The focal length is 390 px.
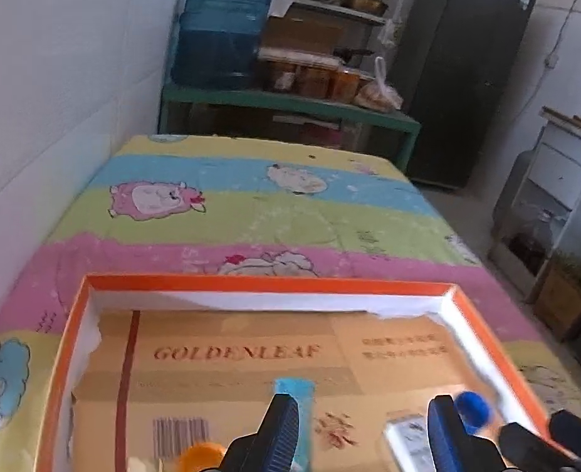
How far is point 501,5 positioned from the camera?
1739 mm

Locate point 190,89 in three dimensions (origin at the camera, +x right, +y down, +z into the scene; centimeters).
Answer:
(-30.7, -43.5, 106.6)

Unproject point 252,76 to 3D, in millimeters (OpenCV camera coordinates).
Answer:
(-135, -501, 1141)

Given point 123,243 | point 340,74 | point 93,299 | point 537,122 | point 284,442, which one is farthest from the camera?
point 537,122

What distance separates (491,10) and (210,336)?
7.751 ft

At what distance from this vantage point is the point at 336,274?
0.360m

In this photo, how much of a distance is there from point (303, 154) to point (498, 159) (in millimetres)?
2074

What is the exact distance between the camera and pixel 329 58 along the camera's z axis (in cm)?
116.9

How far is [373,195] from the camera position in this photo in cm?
56.0

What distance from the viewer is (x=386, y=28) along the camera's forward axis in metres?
1.982

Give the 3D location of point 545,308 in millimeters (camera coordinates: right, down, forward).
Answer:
(982, 255, 1245)

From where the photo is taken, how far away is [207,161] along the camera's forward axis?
0.568 m

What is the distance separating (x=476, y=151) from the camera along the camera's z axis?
7.444 feet

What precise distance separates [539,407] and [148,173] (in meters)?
0.513

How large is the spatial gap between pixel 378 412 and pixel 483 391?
0.094m

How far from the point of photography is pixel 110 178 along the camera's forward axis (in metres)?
0.479

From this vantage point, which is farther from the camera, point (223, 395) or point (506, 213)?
point (506, 213)

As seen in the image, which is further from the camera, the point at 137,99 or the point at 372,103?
the point at 372,103

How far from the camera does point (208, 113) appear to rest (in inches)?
72.71

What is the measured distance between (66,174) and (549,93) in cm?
241.7

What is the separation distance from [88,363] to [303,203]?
0.328 meters

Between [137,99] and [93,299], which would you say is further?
[137,99]

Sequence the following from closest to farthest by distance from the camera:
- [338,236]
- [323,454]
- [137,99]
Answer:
[323,454] < [338,236] < [137,99]
